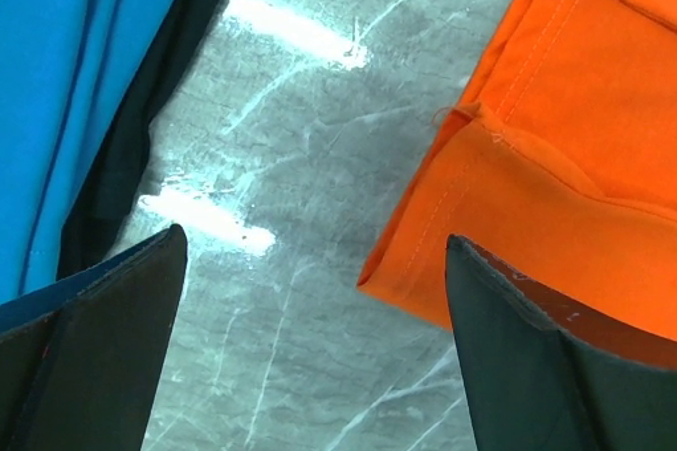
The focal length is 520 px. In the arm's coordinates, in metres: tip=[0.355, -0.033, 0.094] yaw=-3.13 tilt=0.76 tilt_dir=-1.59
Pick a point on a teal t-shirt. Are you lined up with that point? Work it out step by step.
Teal t-shirt: at (5, 61)
Spot straight below the gripper: (317, 199)
Error right in the picture ≈ -0.108 m
Error up in the picture ≈ 0.054 m
Picture right, in the arm's axes = (cos(yaw), sin(yaw)) = (cos(-3.13), sin(-3.13)) = (-1.000, -0.012)
Picture up, in the arm's axes = (-sin(yaw), cos(yaw)) = (0.012, -1.000)
Move = error right × picture right + error up × picture up = -0.108 × (-1.000, -0.012) + 0.054 × (0.012, -1.000) = (0.109, -0.053) m
New position = tip + move = (0.355, -0.033) + (0.109, -0.053) = (0.464, -0.086) m
Distance to move = √(0.109² + (-0.053)²) = 0.121 m
Lined up (within 0.02 m)? 0.121 ≥ 0.02, so no
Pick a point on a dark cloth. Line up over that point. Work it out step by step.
Dark cloth: at (164, 61)
Spot straight below the gripper: (317, 199)
Error right in the picture ≈ -0.062 m
Error up in the picture ≈ 0.058 m
Picture right, in the arm's axes = (cos(yaw), sin(yaw)) = (cos(-3.13), sin(-3.13)) = (-1.000, -0.012)
Picture up, in the arm's axes = (-sin(yaw), cos(yaw)) = (0.012, -1.000)
Move = error right × picture right + error up × picture up = -0.062 × (-1.000, -0.012) + 0.058 × (0.012, -1.000) = (0.063, -0.057) m
New position = tip + move = (0.355, -0.033) + (0.063, -0.057) = (0.418, -0.090) m
Distance to move = √(0.063² + (-0.057)²) = 0.085 m
Lined up to begin with (within 0.02 m)? 0.085 ≥ 0.02, so no
